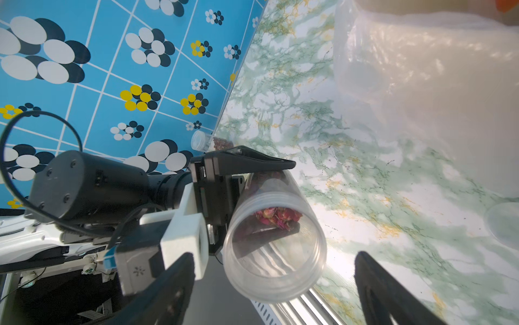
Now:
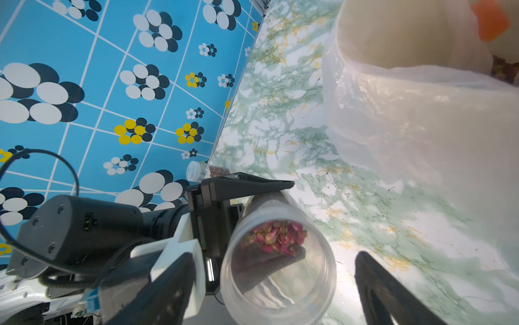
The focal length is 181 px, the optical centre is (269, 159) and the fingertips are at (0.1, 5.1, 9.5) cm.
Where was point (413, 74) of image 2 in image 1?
[424, 20]
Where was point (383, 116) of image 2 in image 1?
[390, 65]
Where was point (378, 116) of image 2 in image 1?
[384, 66]
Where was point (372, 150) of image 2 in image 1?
[376, 108]
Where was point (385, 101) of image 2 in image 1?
[394, 49]
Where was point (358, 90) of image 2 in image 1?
[368, 39]
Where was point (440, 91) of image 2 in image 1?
[447, 34]
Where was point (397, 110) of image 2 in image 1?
[404, 57]
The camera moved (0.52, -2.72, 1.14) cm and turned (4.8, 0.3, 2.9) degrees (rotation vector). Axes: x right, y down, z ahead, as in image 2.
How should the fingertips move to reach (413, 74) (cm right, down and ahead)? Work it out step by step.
Same point in image 1: (424, 20)
Lens distortion: small
Without the rotation = (424, 20) rotated by (-4.8, -0.3, -2.9) degrees = (407, 36)
Parallax in y = 36 - 74 = -38 px
Pixels from centre = 36 - 159 = -123 px
Depth = (focal length * move down - pixels from centre * move ahead) / parallax = (181 * (-2.72) - (-123) * 1.14) / (-38) = (-492.32 - (-140.22)) / (-38) = -352.1 / (-38) = 9.3 cm
Right of the camera ≈ 7.3 cm
Down from the camera ≈ -4.0 cm
Offset = (right, down, depth) - fingertips = (7.3, -4.0, 9.3) - (0.1, 5.1, 9.5) = (7.2, -9.1, -0.2) cm
If I closed now, would that point be between the fingertips? no
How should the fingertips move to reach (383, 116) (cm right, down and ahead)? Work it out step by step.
Same point in image 1: (390, 65)
Lens distortion: small, but non-square pixels can throw off triangulation
Estimated depth ≈ 11.8 cm
Right of the camera ≈ 7.4 cm
Down from the camera ≈ -2.6 cm
Offset = (right, down, depth) - fingertips = (7.4, -2.6, 11.8) - (0.1, 5.1, 9.5) = (7.3, -7.7, 2.3) cm
If I closed now, would that point be between the fingertips? no
